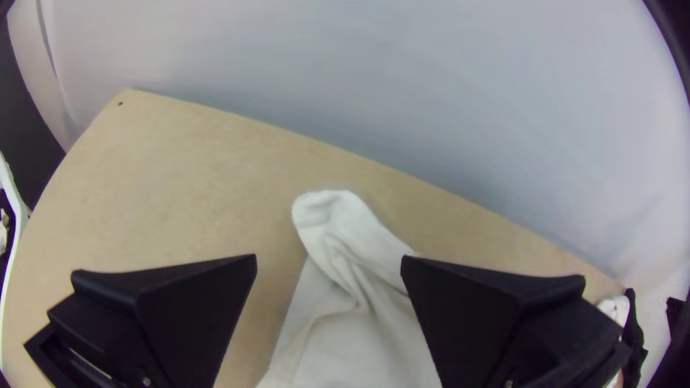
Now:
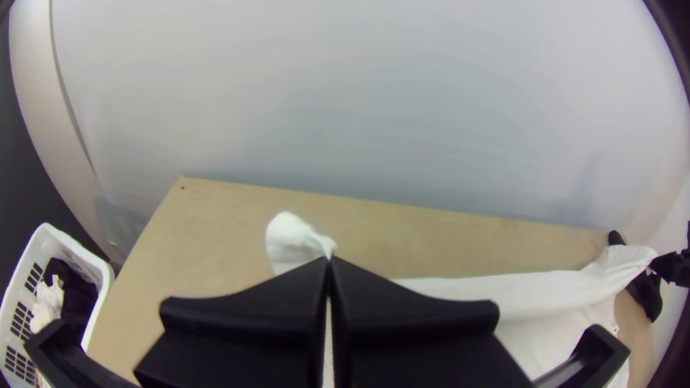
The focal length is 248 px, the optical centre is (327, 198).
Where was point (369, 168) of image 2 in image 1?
[411, 114]
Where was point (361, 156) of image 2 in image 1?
[405, 90]
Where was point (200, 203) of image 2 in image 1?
[129, 129]
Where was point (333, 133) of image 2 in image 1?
[363, 36]
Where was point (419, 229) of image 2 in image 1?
[468, 240]
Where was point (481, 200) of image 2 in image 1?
[539, 209]
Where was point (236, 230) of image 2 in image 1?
[160, 182]
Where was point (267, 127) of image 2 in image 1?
[246, 11]
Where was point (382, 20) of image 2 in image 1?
out of view
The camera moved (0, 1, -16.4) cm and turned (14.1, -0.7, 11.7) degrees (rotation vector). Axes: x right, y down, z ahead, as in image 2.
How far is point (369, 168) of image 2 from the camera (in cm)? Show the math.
Same point in image 1: (411, 114)
Lens distortion: too large to triangulate
Depth ≈ 37.7 cm
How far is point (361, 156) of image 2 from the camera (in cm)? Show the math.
Same point in image 1: (405, 90)
Lens distortion: too large to triangulate
Depth ≈ 36.5 cm
